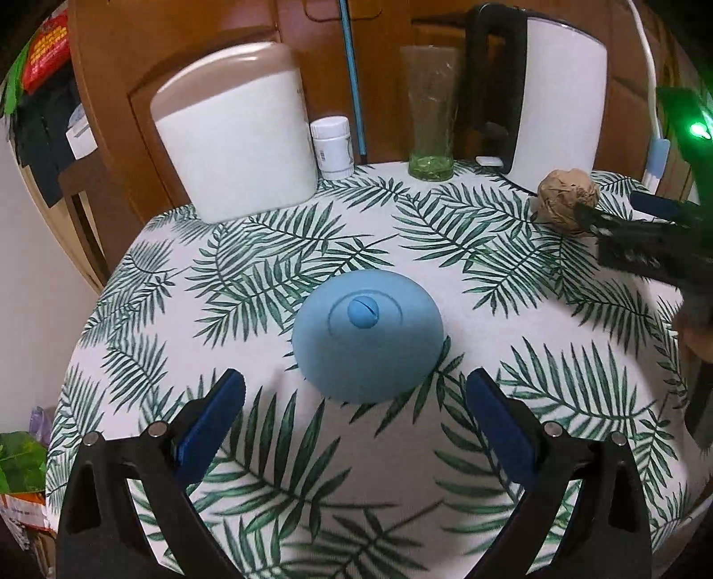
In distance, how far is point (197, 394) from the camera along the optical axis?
5.93 inches

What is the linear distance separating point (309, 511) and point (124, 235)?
0.765m

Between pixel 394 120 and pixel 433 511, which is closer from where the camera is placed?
pixel 433 511

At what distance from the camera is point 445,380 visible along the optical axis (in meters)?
0.142

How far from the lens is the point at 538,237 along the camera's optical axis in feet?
0.676

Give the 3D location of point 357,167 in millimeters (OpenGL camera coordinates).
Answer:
(7, 166, -328)

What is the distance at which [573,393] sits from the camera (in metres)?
0.118

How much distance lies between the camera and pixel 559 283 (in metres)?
0.172

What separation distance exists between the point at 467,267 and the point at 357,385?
0.392 ft

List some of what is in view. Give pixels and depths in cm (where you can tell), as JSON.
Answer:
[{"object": "kettle", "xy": [557, 102]}, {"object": "blue dome-shaped lid", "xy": [367, 336], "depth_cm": 15.4}, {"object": "tall glass", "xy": [432, 116]}, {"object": "small white bottle", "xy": [332, 147], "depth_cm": 27.4}, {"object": "brown lid", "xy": [230, 73]}]

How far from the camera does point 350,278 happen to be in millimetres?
185

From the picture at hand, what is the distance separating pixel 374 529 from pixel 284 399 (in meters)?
0.088

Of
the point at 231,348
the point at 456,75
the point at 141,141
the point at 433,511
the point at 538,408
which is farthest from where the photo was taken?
the point at 141,141

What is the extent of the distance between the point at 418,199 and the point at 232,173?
190 mm

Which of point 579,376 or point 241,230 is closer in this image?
point 579,376

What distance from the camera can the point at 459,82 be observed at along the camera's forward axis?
0.668 feet

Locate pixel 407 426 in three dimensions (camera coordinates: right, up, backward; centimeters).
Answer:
(2.8, -6.7, -12.9)

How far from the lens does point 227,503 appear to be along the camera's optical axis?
0.345 feet
